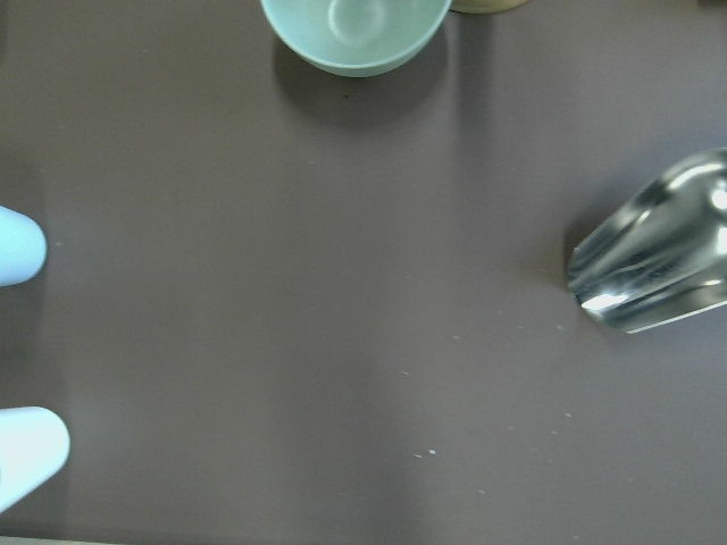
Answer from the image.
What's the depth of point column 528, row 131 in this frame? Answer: In camera coordinates, point column 528, row 131 has a depth of 15.5 inches.
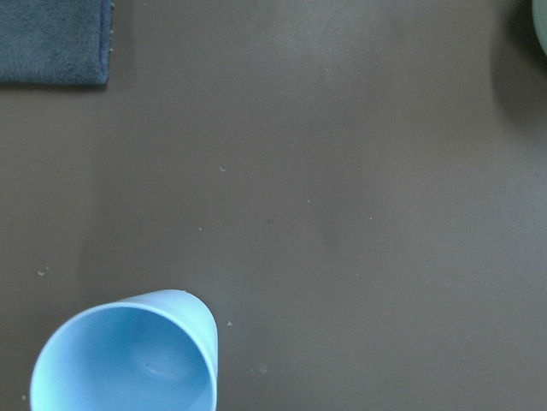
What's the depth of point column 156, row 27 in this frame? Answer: In camera coordinates, point column 156, row 27 has a depth of 9.9 inches.
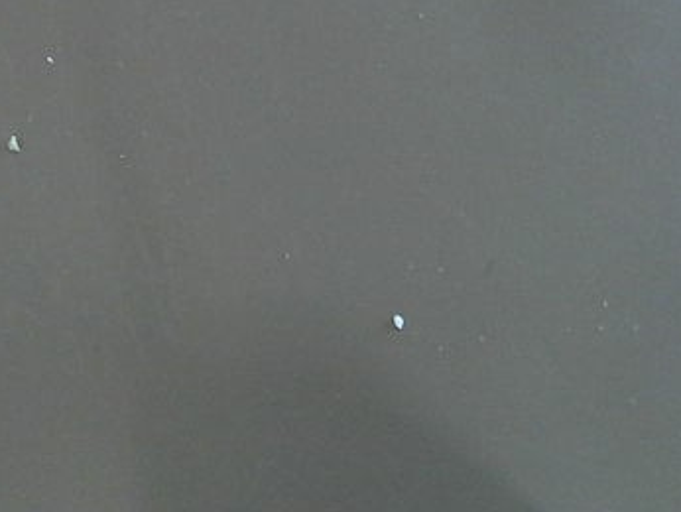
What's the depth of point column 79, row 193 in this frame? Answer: In camera coordinates, point column 79, row 193 has a depth of 9.6 inches.
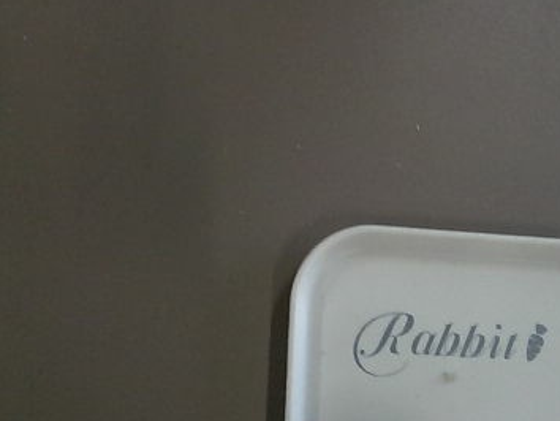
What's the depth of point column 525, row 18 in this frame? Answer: In camera coordinates, point column 525, row 18 has a depth of 13.8 inches.
